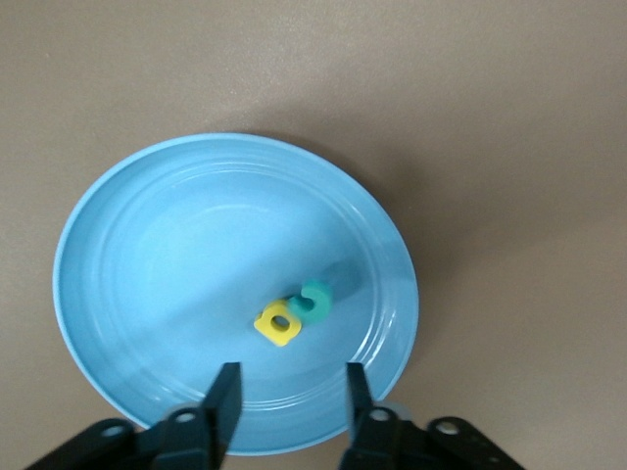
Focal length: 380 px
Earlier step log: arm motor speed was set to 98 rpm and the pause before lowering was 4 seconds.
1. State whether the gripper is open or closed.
It is open.
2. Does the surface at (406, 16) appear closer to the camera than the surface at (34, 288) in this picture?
Yes.
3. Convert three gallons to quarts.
Three gallons is equal to 12 quarts.
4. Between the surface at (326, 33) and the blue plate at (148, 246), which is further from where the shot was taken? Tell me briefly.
The blue plate at (148, 246) is further.
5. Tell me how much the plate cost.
The photo can't show what the plate cost.
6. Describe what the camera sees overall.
A round blue plate sits on a plain beige-brown surface, with two small pieces on it, one yellow and one teal, close together. Two black gripper fingers reach in from the bottom of the view. The plate casts a soft shadow toward the right.
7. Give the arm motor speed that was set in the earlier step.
98 rpm
